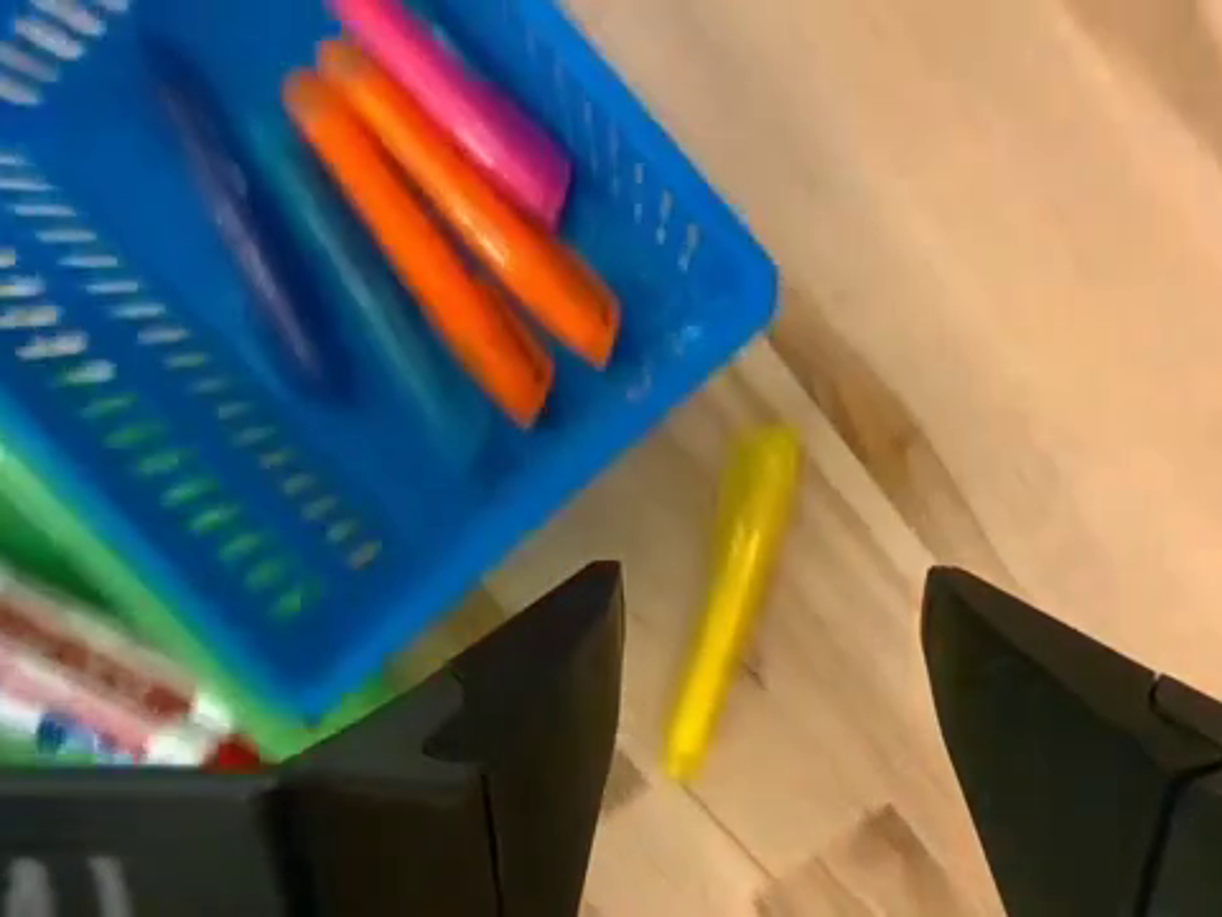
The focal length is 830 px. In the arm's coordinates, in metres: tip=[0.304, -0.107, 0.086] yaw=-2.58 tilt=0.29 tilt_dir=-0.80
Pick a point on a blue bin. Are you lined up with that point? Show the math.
Blue bin: at (278, 485)
Spot straight below the gripper: (781, 530)
Error right in the picture ≈ -0.106 m
Error up in the picture ≈ 0.011 m
Picture right, in the arm's axes = (cos(yaw), sin(yaw)) = (cos(-2.58), sin(-2.58)) = (-0.846, -0.533)
Picture up, in the arm's axes = (-sin(yaw), cos(yaw)) = (0.533, -0.846)
Move = error right · picture right + error up · picture up = -0.106 · (-0.846, -0.533) + 0.011 · (0.533, -0.846) = (0.096, 0.047) m
New position = tip + move = (0.304, -0.107) + (0.096, 0.047) = (0.400, -0.060) m
Length of the move = √(0.096² + 0.047²) = 0.107 m
Lined up (within 0.02 m)? 0.107 ≥ 0.02, so no
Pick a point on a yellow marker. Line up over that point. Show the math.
Yellow marker: at (731, 599)
Spot straight below the gripper: (781, 530)
Error right in the picture ≈ -0.011 m
Error up in the picture ≈ -0.016 m
Picture right, in the arm's axes = (cos(yaw), sin(yaw)) = (cos(-2.58), sin(-2.58)) = (-0.846, -0.533)
Picture up, in the arm's axes = (-sin(yaw), cos(yaw)) = (0.533, -0.846)
Move = error right · picture right + error up · picture up = -0.011 · (-0.846, -0.533) + (-0.016) · (0.533, -0.846) = (0.001, 0.019) m
New position = tip + move = (0.304, -0.107) + (0.001, 0.019) = (0.305, -0.088) m
Length of the move = √(0.001² + 0.019²) = 0.019 m
Lined up to begin with (within 0.02 m)? 0.019 < 0.02, so yes
